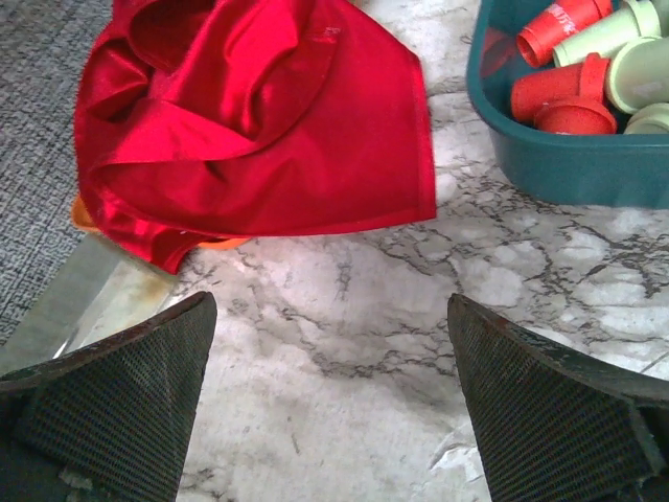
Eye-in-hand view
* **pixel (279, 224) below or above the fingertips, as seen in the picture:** above
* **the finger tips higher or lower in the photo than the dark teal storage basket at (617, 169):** lower
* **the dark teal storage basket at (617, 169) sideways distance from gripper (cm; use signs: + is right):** 11.8
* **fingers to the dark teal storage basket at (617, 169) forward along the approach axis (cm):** 4.5
